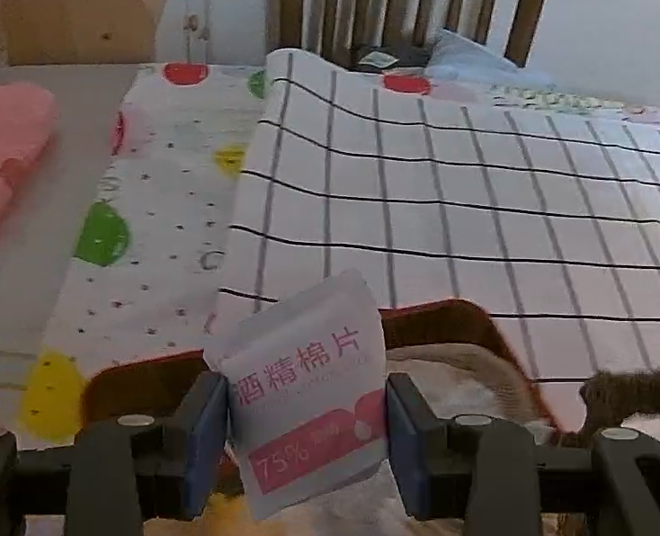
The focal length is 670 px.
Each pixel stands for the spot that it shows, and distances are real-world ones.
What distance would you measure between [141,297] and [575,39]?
46.17 inches

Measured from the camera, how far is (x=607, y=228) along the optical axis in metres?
0.455

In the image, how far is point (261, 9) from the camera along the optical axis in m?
1.172

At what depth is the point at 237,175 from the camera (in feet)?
1.493

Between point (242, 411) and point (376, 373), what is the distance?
3.2 cm

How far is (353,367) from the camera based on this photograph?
15.1 cm

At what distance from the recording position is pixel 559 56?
1279 millimetres

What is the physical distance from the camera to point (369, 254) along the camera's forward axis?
16.23 inches

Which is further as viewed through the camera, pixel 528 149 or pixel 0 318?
pixel 528 149

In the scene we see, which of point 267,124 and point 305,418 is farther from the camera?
point 267,124

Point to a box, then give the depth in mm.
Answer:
(131, 389), 271 mm

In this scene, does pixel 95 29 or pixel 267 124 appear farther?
pixel 95 29

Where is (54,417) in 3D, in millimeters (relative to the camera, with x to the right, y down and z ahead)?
(-135, 75, 307)

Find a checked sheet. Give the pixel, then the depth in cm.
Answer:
[626, 223], 46.2 cm

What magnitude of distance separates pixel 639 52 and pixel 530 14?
42.3cm

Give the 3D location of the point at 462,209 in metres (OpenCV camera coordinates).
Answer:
(0.090, -0.039, 0.452)

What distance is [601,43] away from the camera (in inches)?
49.70

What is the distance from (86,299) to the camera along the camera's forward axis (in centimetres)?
36.3

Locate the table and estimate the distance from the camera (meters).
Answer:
(59, 205), 0.416 meters

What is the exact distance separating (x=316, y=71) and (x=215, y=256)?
19.2cm

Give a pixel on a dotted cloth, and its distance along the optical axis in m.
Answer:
(167,187), 0.440 m

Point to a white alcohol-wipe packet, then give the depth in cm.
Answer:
(311, 394), 15.0 cm
